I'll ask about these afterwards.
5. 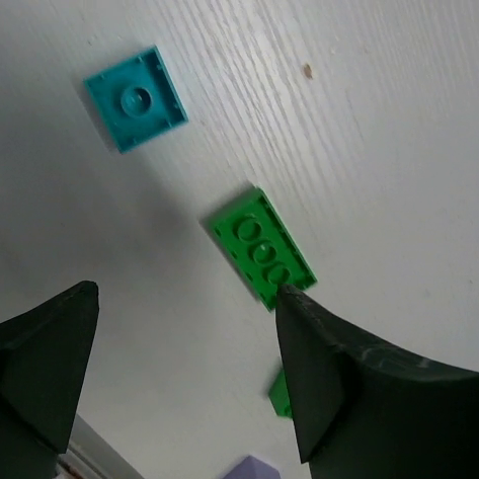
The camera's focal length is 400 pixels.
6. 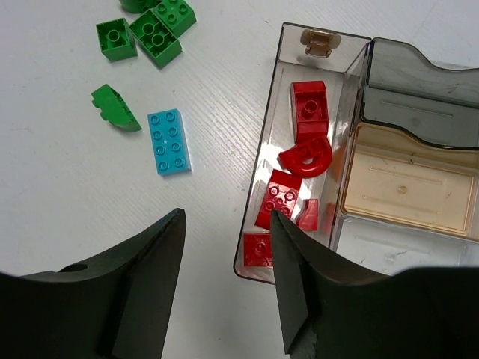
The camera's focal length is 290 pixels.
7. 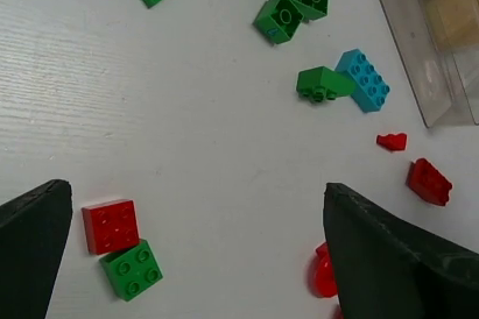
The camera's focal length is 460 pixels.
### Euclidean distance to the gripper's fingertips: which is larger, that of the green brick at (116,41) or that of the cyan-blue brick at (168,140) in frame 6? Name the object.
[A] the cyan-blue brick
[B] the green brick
[B] the green brick

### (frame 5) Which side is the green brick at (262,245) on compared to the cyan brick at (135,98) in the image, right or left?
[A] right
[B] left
[A] right

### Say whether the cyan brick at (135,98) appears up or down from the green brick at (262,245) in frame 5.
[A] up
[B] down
[A] up

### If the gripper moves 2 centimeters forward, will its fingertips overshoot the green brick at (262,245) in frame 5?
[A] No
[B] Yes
[A] No

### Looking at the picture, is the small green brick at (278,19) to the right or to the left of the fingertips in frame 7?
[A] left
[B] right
[B] right

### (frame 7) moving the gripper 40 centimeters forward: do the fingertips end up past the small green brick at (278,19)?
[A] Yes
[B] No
[A] Yes

